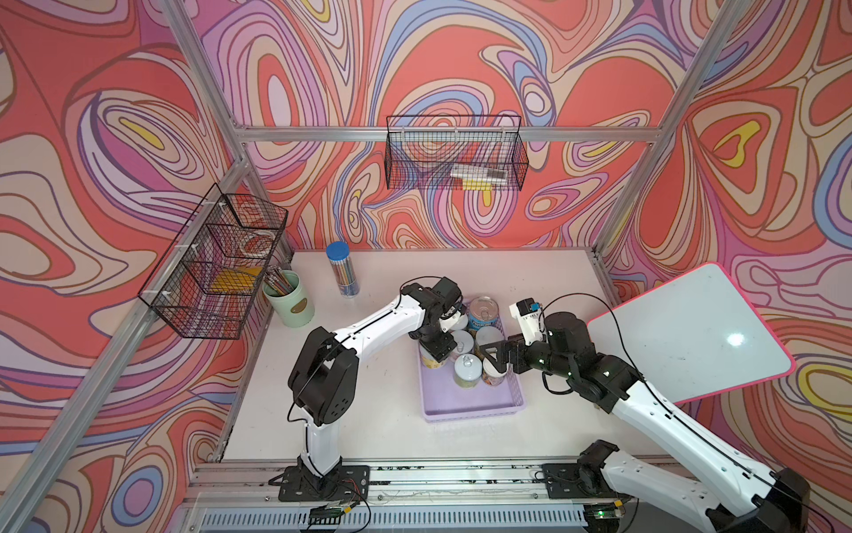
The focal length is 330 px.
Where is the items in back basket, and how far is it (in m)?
(474, 177), 0.922 m
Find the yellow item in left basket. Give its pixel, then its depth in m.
(237, 279), 0.723 m
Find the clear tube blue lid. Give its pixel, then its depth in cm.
(338, 254), 94.4 cm
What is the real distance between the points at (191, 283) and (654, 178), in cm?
126.1
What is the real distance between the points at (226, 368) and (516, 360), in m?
0.784
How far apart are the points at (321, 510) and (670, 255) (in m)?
1.091
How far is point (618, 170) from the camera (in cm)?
102.3
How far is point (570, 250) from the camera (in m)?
1.261
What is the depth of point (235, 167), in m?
0.929
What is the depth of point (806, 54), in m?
0.579
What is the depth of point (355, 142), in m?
0.954
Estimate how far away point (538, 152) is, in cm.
98.1
